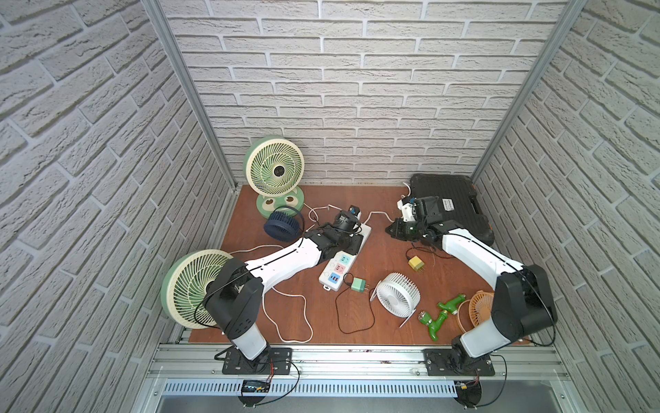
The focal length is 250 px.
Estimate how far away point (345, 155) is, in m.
1.132
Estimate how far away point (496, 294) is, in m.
0.476
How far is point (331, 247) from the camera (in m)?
0.634
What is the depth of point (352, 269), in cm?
94.6
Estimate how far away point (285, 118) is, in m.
0.993
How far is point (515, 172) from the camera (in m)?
0.955
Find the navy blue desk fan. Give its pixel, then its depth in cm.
(281, 225), 92.9 cm
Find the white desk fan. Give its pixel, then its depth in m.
(397, 295), 0.767 m
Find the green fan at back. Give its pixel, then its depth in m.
(274, 165), 0.930 m
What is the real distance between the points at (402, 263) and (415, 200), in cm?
33.8
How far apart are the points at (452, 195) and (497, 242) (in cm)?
27.1
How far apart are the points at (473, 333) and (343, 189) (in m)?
0.794
